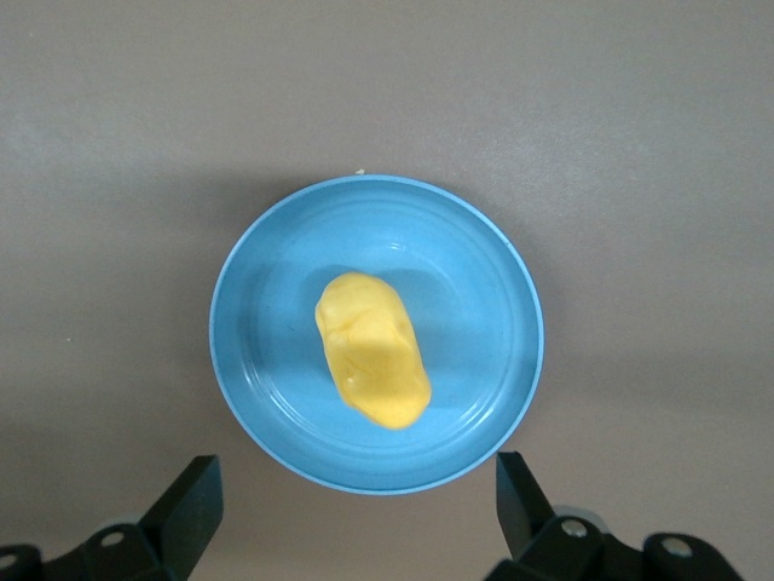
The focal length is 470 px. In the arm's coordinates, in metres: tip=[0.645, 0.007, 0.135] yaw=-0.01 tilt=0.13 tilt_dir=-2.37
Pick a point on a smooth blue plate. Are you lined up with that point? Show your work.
Smooth blue plate: pixel (402, 230)
Where the gripper would land: (381, 374)
Gap right in the image ≈ 0.008 m
Gap up in the image ≈ 0.071 m
Image right, in the arm's axes = (cos(yaw), sin(yaw)) = (cos(-0.01), sin(-0.01)) = (1.000, -0.010)
Image up, in the arm's axes = (-sin(yaw), cos(yaw)) = (0.010, 1.000)
Move = gap right × image right + gap up × image up = 0.008 × (1.000, -0.010) + 0.071 × (0.010, 1.000) = (0.009, 0.071) m
Goal = tip + move = (0.645, 0.007) + (0.009, 0.071) = (0.654, 0.078) m
Distance to move = √(0.009² + 0.071²) = 0.072 m
Lined up (within 0.02 m)? 0.072 ≥ 0.02, so no
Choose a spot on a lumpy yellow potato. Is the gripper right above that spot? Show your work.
Lumpy yellow potato: pixel (364, 323)
Where the gripper would land: (381, 374)
Gap right in the image ≈ -0.008 m
Gap up in the image ≈ 0.027 m
Image right, in the arm's axes = (cos(yaw), sin(yaw)) = (cos(-0.01), sin(-0.01)) = (1.000, -0.010)
Image up, in the arm's axes = (-sin(yaw), cos(yaw)) = (0.010, 1.000)
Move = gap right × image right + gap up × image up = -0.008 × (1.000, -0.010) + 0.027 × (0.010, 1.000) = (-0.008, 0.027) m
Goal = tip + move = (0.645, 0.007) + (-0.008, 0.027) = (0.637, 0.034) m
Distance to move = √((-0.008)² + 0.027²) = 0.028 m
Lined up (within 0.02 m)? 0.028 ≥ 0.02, so no
